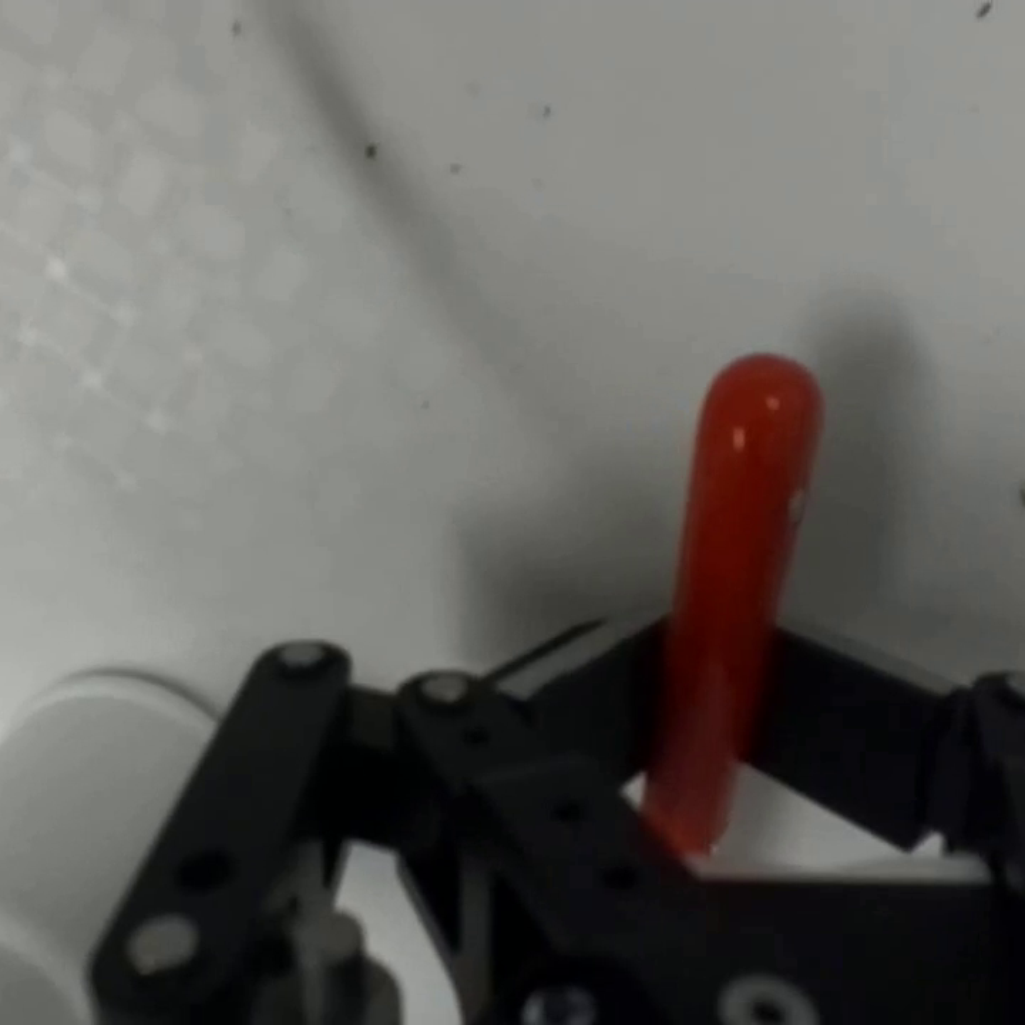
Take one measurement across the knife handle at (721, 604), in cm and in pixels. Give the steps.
Actual size ≈ 1.4 cm
Endpoints: (674, 595), (776, 615)
Size in the image = √((776 − 674)² + (615 − 595)²) = 104 px
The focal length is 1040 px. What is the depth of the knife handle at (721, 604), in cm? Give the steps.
Distance from the camera = focal length × actual size / size in the image = 1040 × 1.4 / 104 = 14.0 cm
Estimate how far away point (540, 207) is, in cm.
14.5
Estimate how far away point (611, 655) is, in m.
0.136
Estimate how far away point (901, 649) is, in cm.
16.1
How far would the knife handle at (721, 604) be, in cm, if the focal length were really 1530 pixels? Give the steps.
Distance from the camera = focal length × actual size / size in the image = 1530 × 1.4 / 104 = 20.6 cm
